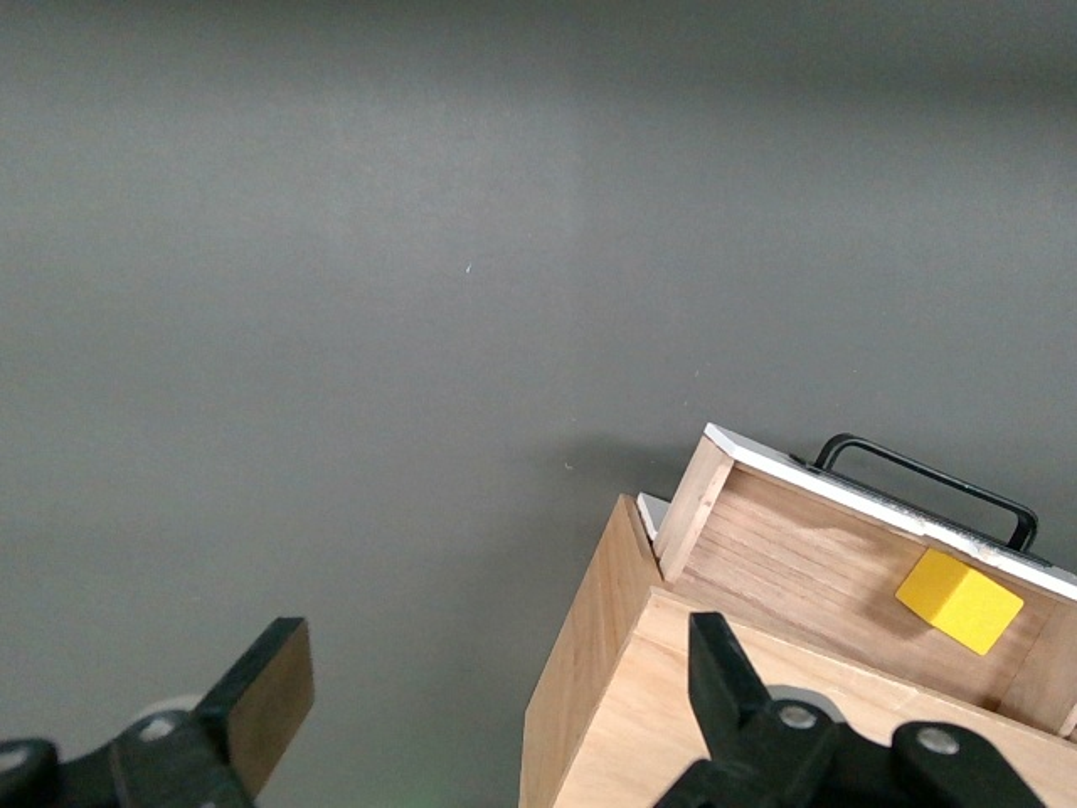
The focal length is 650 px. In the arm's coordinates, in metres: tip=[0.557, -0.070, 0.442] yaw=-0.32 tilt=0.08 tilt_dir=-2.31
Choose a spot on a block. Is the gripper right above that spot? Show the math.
Block: pixel (944, 590)
Where the gripper would land: (548, 400)
Error right in the image ≈ 0.288 m
Error up in the image ≈ -0.118 m
Image right, in the arm's axes = (cos(yaw), sin(yaw)) = (cos(-0.32), sin(-0.32)) = (0.949, -0.315)
Image up, in the arm's axes = (-sin(yaw), cos(yaw)) = (0.315, 0.949)
Move = error right × image right + error up × image up = 0.288 × (0.949, -0.315) + (-0.118) × (0.315, 0.949) = (0.236, -0.203) m
Target = tip + move = (0.557, -0.070) + (0.236, -0.203) = (0.793, -0.273) m
Distance to move = √(0.236² + (-0.203)²) = 0.311 m
Lined up (within 0.02 m)? 0.311 ≥ 0.02, so no
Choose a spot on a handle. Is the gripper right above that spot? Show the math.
Handle: pixel (843, 441)
Where the gripper would land: (548, 400)
Error right in the image ≈ 0.215 m
Error up in the image ≈ -0.011 m
Image right, in the arm's axes = (cos(yaw), sin(yaw)) = (cos(-0.32), sin(-0.32)) = (0.949, -0.315)
Image up, in the arm's axes = (-sin(yaw), cos(yaw)) = (0.315, 0.949)
Move = error right × image right + error up × image up = 0.215 × (0.949, -0.315) + (-0.011) × (0.315, 0.949) = (0.201, -0.078) m
Target = tip + move = (0.557, -0.070) + (0.201, -0.078) = (0.758, -0.148) m
Distance to move = √(0.201² + (-0.078)²) = 0.216 m
Lined up (within 0.02 m)? 0.216 ≥ 0.02, so no
